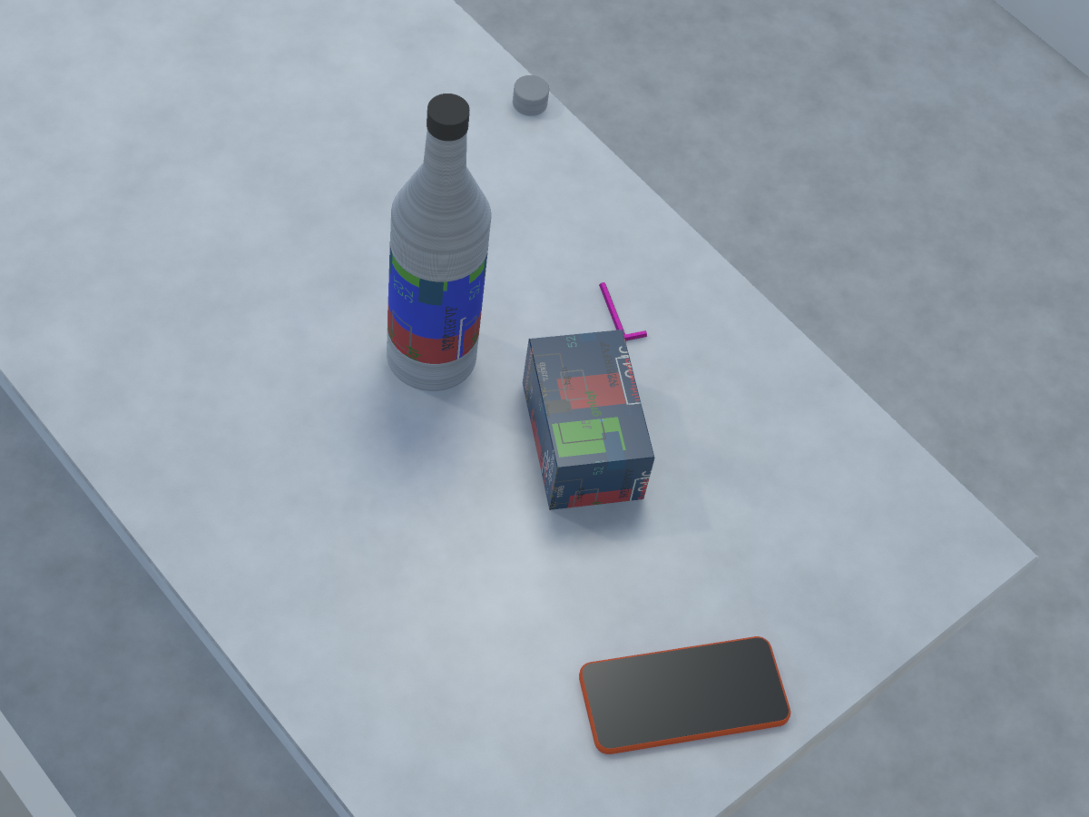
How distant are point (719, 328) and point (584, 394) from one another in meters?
0.186

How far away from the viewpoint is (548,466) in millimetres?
1447

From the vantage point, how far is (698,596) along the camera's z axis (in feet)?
4.705

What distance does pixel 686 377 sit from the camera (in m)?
1.549

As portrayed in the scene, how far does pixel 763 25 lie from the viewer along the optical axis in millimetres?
2886

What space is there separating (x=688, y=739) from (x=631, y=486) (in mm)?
211

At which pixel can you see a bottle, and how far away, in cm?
(437,258), 136.8 cm

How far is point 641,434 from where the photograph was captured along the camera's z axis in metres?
1.435

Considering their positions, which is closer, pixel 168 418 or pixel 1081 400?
pixel 168 418

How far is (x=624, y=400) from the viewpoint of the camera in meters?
1.451

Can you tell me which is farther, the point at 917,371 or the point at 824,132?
the point at 824,132

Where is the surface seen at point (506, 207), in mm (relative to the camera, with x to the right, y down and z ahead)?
(-34, -180, 1633)

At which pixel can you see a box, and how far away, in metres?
(587,419), 1.438 metres

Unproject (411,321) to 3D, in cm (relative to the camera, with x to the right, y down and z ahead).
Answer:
(-10.5, -6.8, 144.4)

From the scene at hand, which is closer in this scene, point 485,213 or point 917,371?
point 485,213

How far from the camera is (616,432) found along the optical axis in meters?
1.434

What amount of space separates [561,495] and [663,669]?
0.532 ft

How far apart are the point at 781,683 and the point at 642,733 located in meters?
0.118

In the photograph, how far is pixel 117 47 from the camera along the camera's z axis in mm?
1696
